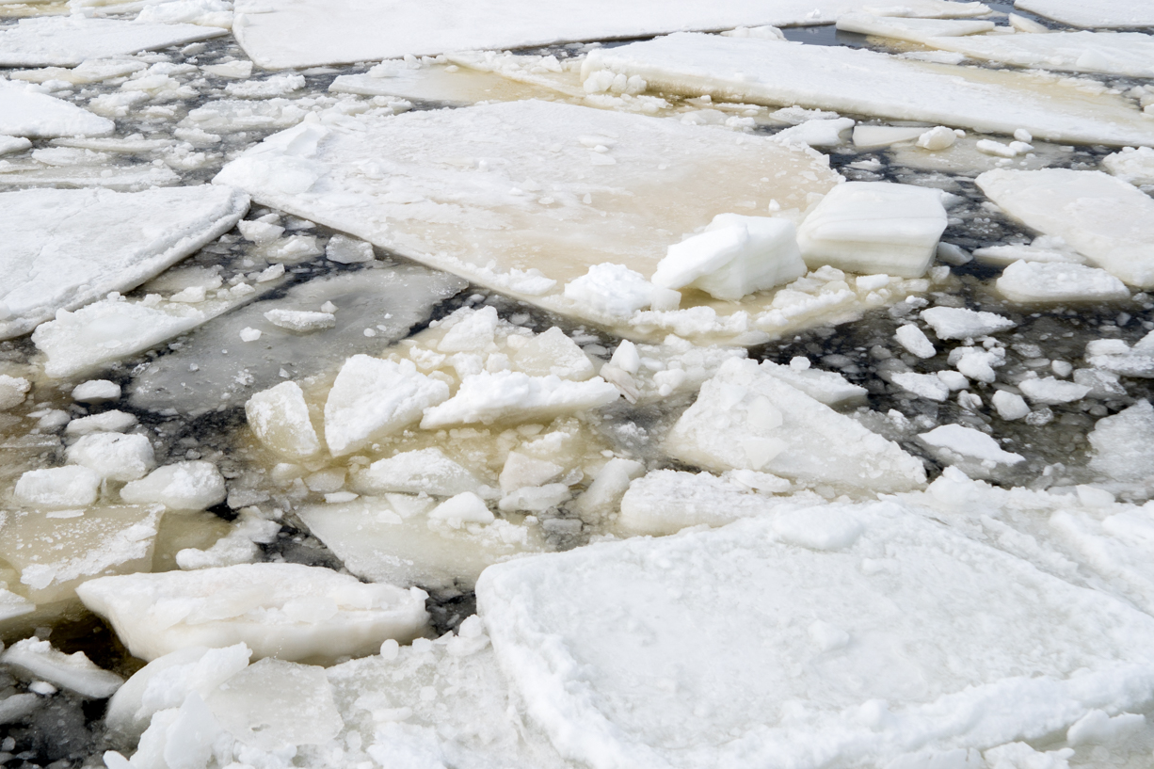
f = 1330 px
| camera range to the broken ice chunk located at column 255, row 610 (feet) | 10.6 |
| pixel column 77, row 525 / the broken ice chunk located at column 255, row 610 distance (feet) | 2.0 |
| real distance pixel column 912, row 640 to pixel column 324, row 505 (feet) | 5.0 |
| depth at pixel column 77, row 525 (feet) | 11.5 |
